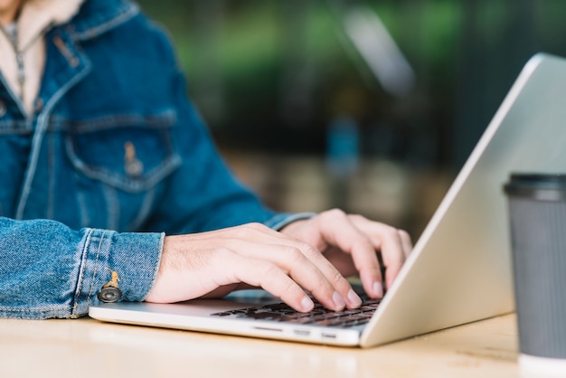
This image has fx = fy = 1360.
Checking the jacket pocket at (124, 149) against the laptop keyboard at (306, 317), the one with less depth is the laptop keyboard.
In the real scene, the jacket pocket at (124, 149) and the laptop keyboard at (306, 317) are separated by 0.600 metres, point to point.
